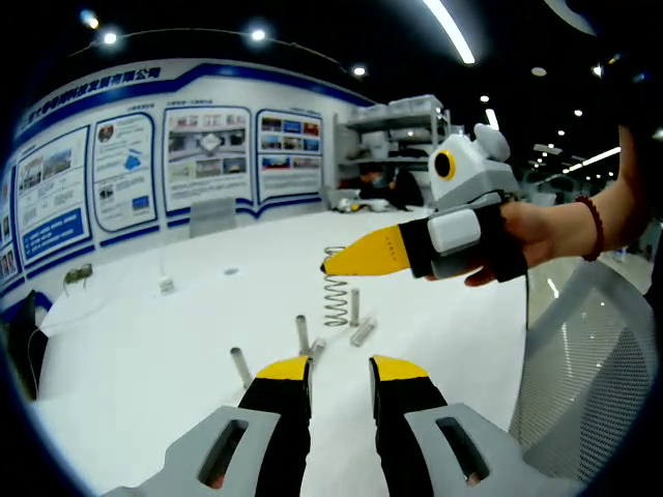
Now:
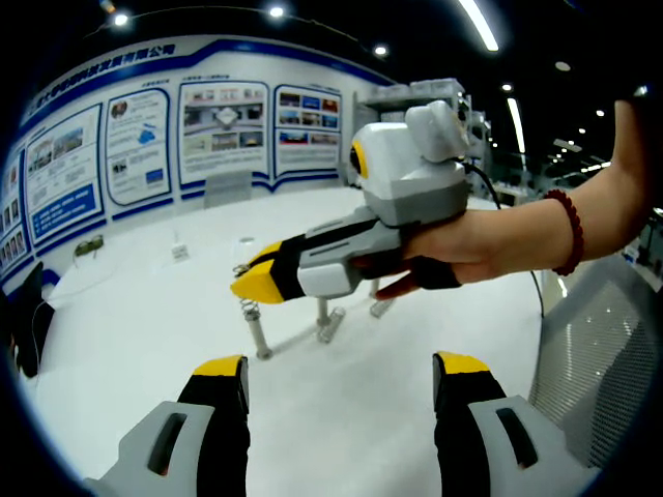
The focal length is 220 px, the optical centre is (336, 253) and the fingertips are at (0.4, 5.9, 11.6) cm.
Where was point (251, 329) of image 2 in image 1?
[236, 364]
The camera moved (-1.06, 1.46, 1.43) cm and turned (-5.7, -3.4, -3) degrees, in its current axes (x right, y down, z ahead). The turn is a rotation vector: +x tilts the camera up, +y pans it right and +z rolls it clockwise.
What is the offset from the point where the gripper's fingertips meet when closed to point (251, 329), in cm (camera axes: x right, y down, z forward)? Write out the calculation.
Match in image 1: (236, 364)
Lens distortion: too large to triangulate
Estimated depth ≈ 18.3 cm
Right of the camera ≈ -7.9 cm
Down from the camera ≈ 7.0 cm
Offset = (right, down, depth) − fingertips = (-7.9, 7.0, 18.3) − (0.4, 5.9, 11.6) = (-8.3, 1.1, 6.7) cm
Between the fingers? no
